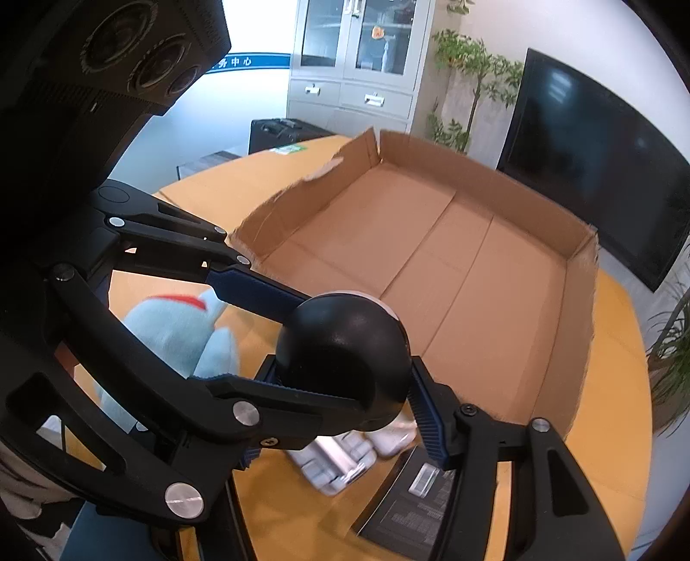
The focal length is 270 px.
Point (475, 436) lies at roughly 0.063 metres from the camera.
A straight line from point (347, 77) to point (329, 122) would be 0.270 metres long.
The distance between the lens and point (213, 126) is 1.161 metres.
Seen from the camera, point (329, 122) lies at a depth of 1.184 metres.
